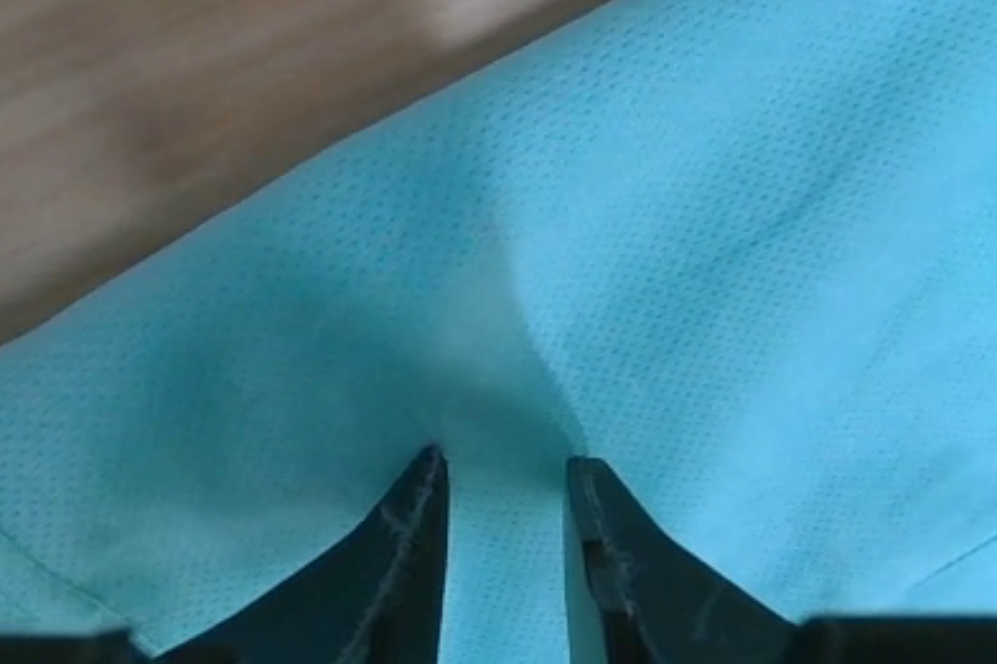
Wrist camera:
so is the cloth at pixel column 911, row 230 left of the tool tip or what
no
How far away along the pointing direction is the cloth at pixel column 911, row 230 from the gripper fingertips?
0.9 inches
